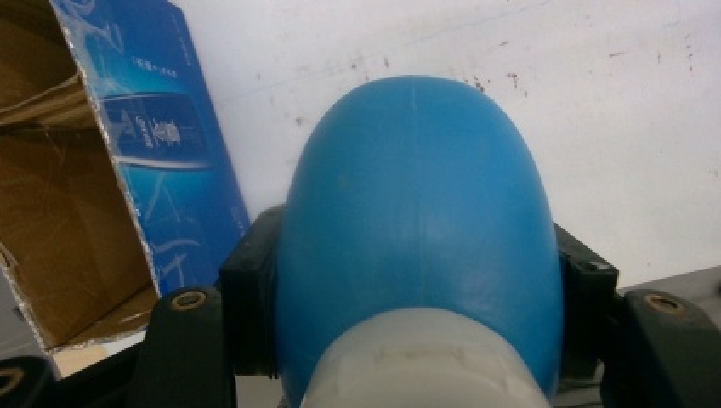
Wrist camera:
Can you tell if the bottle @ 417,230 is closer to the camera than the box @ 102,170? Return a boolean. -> true
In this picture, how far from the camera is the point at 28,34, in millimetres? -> 293mm
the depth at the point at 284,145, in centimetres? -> 37.6cm
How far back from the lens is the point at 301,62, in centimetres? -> 36.0cm
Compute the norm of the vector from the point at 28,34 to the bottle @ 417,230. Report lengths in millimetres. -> 382mm
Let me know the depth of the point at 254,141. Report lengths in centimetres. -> 37.6cm
